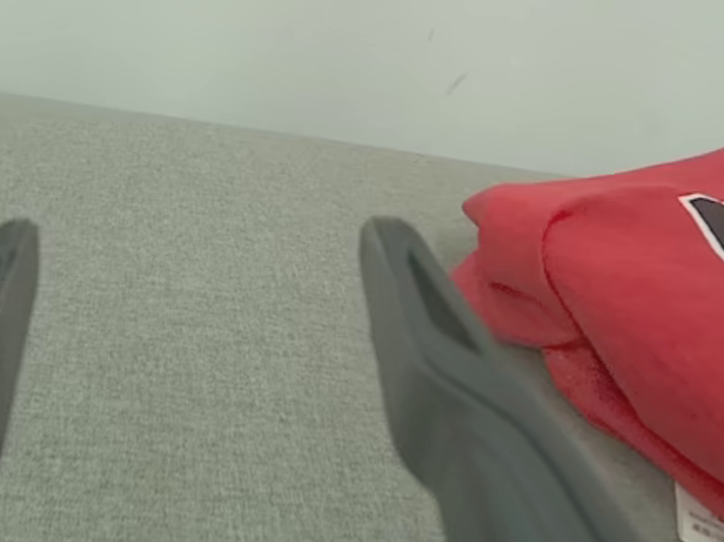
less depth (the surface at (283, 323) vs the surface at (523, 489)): the surface at (523, 489)
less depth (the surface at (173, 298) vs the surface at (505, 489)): the surface at (505, 489)
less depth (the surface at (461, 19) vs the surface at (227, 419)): the surface at (227, 419)
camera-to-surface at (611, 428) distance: 286 mm
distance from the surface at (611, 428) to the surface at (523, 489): 223 mm
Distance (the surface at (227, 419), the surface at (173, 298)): 53 mm
